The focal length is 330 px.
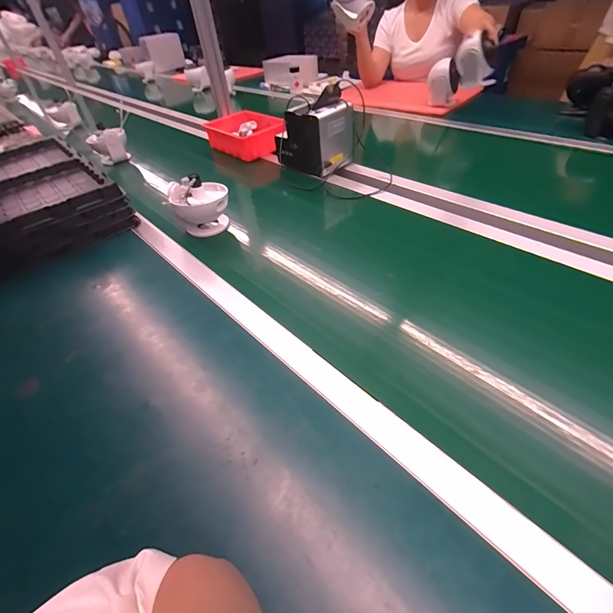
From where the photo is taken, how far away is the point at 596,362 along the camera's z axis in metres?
0.86

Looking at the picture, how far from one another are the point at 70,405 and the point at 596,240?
92.8cm

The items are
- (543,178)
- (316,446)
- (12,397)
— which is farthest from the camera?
(543,178)

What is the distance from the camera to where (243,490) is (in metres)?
0.34

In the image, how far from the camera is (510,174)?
1.28 metres

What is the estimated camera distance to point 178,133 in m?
1.35

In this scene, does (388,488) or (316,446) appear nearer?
(388,488)

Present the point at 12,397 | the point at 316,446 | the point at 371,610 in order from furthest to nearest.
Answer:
1. the point at 12,397
2. the point at 316,446
3. the point at 371,610

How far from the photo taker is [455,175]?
138.6 cm

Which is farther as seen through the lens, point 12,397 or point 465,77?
point 465,77

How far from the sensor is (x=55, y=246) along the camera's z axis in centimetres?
68.3

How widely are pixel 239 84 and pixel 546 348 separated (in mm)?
1865

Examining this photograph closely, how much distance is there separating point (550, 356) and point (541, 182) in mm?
689

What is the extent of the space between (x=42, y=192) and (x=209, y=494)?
814 millimetres

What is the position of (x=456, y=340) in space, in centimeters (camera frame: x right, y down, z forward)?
(51.9, 11.6, 114.4)

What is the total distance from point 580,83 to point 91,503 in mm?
1525

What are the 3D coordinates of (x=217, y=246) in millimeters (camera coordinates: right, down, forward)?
(-199, -135, 741)

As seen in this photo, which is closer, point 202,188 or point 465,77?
point 202,188

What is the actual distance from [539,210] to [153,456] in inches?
60.00

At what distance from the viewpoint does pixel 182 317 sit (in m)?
0.54

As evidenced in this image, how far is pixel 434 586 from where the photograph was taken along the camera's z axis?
0.27 metres

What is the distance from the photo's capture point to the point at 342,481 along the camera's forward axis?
33.6cm

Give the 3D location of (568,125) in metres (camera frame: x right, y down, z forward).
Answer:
(0.841, -0.580, 1.064)
